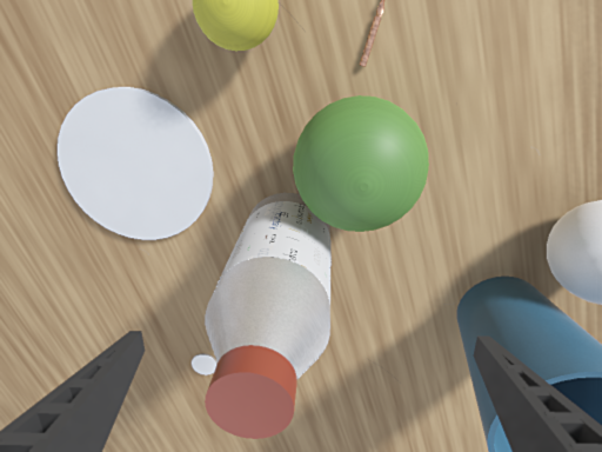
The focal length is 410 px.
Q1. Give the lateral move that would center the gripper on the drill bit near (372, 34).
A1. Right 0.031 m

Q2. If we only count the gripper's forward direction, how far is the ball near (236, 21) from the fingertips?
A2. 0.097 m

Q3. Determine if the end effector, advanced 0.1 m along its pointing direction, would still be short of the ball near (361, 164).
A3. Nope

Q4. Tell me the sideways distance I'd have to cover to line up with the ball near (361, 164).
A4. Right 0.022 m

Q5. Which way is the cup near (533, 344), left or right of the gripper jaws?
A5. Right

Q6. Estimate the vertical offset, in the gripper frame, from the end-effector axis to the drill bit near (372, 34).
A6. Up 0.090 m

Q7. Distance, please: fingertips to the bottle near (268, 317).
A7. 0.029 m

